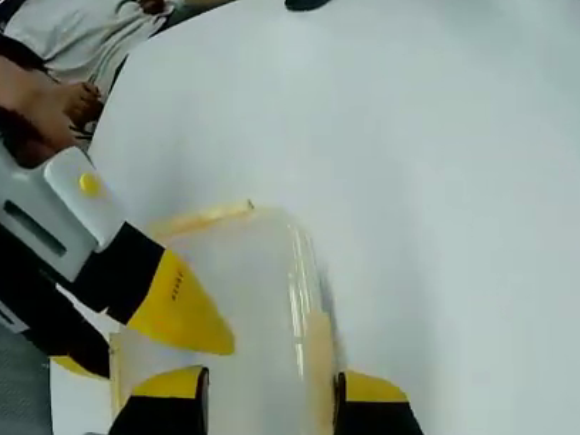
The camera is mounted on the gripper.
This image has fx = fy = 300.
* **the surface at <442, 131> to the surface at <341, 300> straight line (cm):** 16.6
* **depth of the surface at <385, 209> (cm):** 21.1
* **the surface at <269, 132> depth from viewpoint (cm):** 26.8
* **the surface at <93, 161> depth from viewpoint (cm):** 33.3
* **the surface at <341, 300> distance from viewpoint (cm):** 19.1
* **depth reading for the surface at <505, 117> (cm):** 21.8
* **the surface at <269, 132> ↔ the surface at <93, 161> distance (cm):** 25.0
